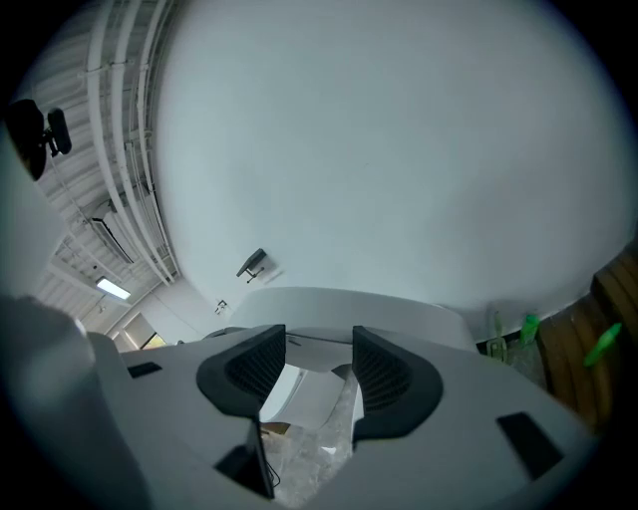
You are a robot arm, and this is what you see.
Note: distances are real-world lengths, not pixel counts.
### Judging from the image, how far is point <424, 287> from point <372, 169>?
16.7 inches.

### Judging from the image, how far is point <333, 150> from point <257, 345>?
17.6 inches.

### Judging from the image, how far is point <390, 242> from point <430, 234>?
4.7 inches.

